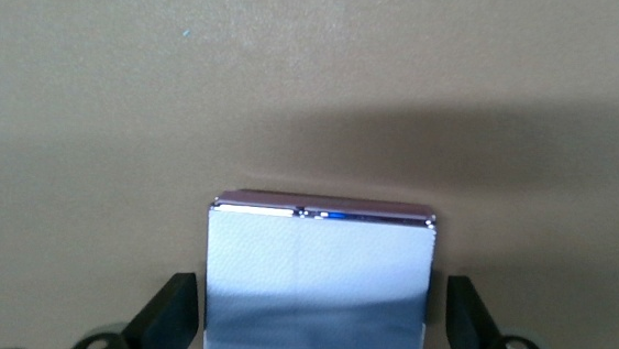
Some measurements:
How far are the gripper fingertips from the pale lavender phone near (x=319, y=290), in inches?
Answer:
1.2
